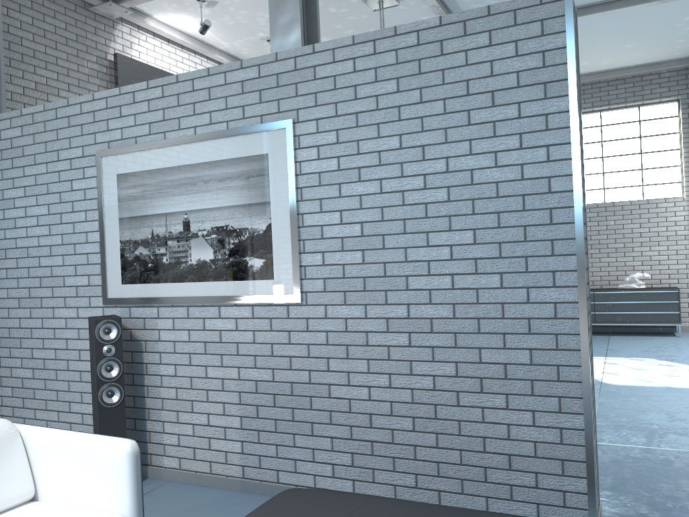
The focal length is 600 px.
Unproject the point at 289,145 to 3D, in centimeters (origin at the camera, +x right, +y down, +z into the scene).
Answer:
(-30, -62, 329)

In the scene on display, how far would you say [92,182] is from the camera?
156 inches

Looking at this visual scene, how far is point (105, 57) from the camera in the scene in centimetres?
603

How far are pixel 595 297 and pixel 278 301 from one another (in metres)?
6.95

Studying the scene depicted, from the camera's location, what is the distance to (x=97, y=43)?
19.5 ft

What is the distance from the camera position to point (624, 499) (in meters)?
3.14

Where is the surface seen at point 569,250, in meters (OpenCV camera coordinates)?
(1.02, -0.03, 2.70)

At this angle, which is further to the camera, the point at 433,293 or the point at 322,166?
the point at 322,166

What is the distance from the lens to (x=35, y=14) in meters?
5.33

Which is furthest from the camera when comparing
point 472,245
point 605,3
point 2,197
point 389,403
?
point 605,3

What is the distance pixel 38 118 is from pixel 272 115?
1928 mm

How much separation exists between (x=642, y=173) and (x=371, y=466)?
7.95m

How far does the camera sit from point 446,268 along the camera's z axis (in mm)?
2943

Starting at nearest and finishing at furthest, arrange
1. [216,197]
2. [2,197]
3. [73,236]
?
[216,197]
[73,236]
[2,197]

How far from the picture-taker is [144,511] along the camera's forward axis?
10.7ft

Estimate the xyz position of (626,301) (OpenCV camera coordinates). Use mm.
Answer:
(4119, 635, 8728)

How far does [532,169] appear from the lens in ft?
9.05

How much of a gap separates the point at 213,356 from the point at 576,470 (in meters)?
2.06

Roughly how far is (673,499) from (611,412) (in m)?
1.71

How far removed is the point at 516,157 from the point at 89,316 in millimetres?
2914

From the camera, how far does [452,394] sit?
2942 millimetres

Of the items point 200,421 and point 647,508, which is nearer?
point 647,508

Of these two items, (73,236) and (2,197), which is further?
(2,197)
